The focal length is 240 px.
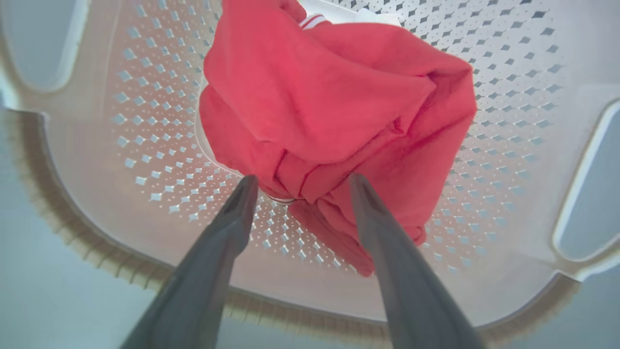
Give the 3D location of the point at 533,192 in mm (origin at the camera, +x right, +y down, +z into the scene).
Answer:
(162, 17, 167)

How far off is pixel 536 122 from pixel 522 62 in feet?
0.159

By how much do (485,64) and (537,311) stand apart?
0.192 metres

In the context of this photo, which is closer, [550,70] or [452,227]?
[550,70]

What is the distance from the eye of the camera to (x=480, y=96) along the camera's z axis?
0.222m

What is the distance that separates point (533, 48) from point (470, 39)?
46 mm

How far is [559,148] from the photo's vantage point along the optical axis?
0.520ft

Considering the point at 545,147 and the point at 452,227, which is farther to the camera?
the point at 452,227

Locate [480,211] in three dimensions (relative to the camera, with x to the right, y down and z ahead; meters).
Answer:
(0.144, 0.036, 0.198)

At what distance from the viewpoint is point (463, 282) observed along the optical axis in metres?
0.170

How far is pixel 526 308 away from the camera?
5.42 inches

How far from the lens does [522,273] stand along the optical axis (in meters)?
0.151

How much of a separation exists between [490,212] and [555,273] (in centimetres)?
6.0

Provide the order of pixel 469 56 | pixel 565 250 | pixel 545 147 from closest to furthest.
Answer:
pixel 565 250, pixel 545 147, pixel 469 56

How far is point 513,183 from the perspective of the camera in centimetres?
18.2

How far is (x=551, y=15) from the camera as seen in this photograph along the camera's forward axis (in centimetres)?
14.5

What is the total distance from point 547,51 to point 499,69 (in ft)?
0.124

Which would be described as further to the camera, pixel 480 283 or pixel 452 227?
pixel 452 227

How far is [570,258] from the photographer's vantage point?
0.134m

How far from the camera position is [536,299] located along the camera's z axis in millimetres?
137

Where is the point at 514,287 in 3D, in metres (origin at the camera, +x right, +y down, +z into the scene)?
(0.133, 0.077, 0.149)

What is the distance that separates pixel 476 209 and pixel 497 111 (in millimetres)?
89

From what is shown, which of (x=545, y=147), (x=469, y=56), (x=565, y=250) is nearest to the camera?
(x=565, y=250)
